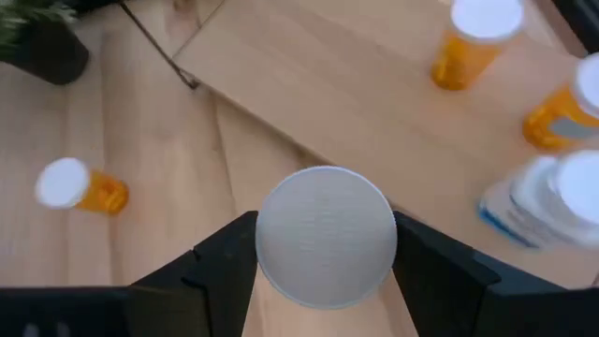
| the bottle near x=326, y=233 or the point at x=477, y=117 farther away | point at x=477, y=117 |
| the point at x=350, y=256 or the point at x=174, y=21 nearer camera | point at x=350, y=256 |
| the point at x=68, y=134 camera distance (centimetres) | 36.1 |
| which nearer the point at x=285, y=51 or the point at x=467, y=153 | point at x=467, y=153 |
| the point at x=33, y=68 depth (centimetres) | 34.8 |
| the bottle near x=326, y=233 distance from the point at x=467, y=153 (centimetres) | 20.4 |
